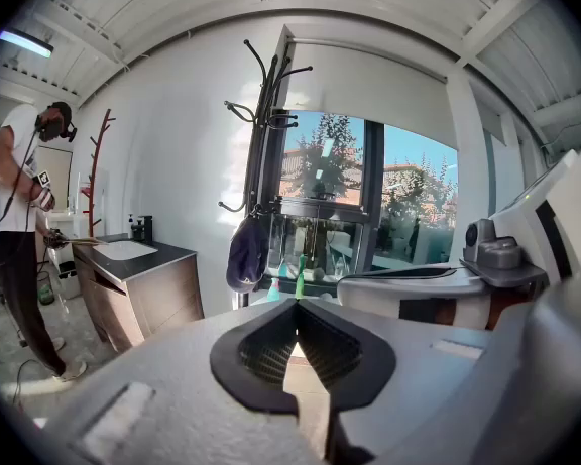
### The spot at (x=395, y=213) is how far from the camera? Answer in cm. Digits only.
103.2

### Please verify whether the lens is less than 20 cm from the cap at pixel (x=247, y=253).
no

### For the log: distance between the cap at pixel (x=247, y=253) and the spot at (x=207, y=143)? Answer in cm. Digits only.
73.9

### How far away does the spot at (x=186, y=193) sit from the point where this was shot? Answer in cm. Digits only.
78.1

### Let me check the distance from the spot at (x=371, y=205) to the spot at (x=395, y=213). Answer in cm. Digits only.
28.4

### As seen in the photo, which lies farther from the camera: the spot at (x=371, y=205) or the spot at (x=271, y=272)?
spot at (x=271, y=272)

